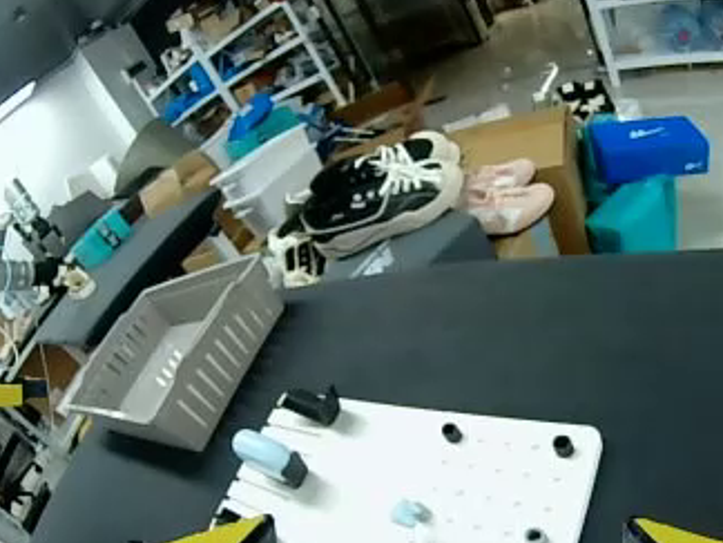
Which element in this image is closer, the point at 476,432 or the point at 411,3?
the point at 476,432

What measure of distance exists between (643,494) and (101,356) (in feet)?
2.488

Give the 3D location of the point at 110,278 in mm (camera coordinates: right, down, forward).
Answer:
(-943, -12, 1589)

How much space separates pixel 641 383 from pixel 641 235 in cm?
99.1

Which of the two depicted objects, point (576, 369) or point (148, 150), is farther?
point (148, 150)

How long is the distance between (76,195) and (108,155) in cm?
56.0

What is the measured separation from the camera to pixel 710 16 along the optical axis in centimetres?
194.6

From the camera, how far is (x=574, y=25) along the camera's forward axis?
150.05 inches

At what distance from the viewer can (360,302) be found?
0.518 meters

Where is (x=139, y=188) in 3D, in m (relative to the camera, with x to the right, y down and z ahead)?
(-1.993, -0.789, 3.851)

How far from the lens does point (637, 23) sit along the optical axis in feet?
7.599

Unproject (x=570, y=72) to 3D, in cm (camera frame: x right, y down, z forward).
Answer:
(141.5, -150.6, 297.0)

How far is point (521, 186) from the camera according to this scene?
973mm

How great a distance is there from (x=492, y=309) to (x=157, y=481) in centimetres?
41.7

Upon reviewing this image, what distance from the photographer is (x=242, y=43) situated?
3.768 meters

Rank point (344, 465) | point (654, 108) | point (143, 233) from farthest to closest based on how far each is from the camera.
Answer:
1. point (654, 108)
2. point (143, 233)
3. point (344, 465)

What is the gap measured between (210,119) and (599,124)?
4045mm

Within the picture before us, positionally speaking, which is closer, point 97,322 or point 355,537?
point 355,537

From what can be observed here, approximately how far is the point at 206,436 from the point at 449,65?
193.52 inches

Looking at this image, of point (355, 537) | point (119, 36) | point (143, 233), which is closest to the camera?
point (355, 537)

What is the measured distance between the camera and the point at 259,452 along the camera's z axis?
1.054ft

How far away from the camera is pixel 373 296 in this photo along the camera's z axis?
0.513 meters

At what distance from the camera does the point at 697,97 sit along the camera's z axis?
2.001 metres
